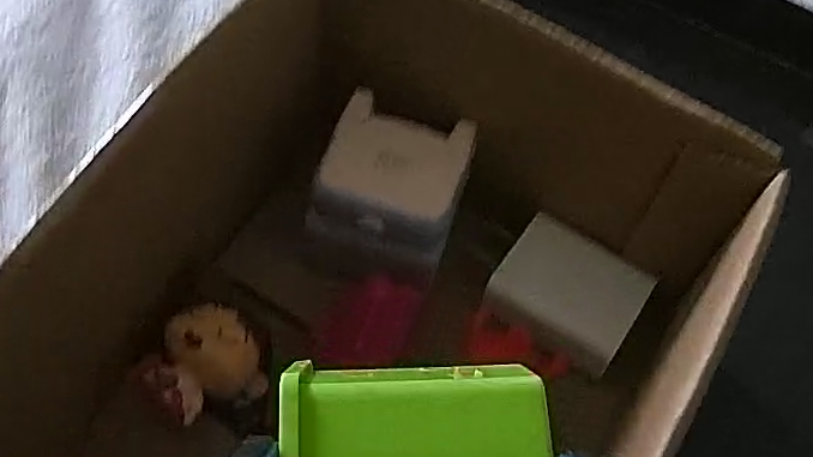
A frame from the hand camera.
Suppose the arm on whichever side of the frame is closer handles the open cardboard box at (59, 271). Is that the right-side arm?
A) no
B) yes
A)
If this image were split down the middle into two tiles, which tile would hold the white cube at (576, 296), right or left?
A) right
B) left
A)
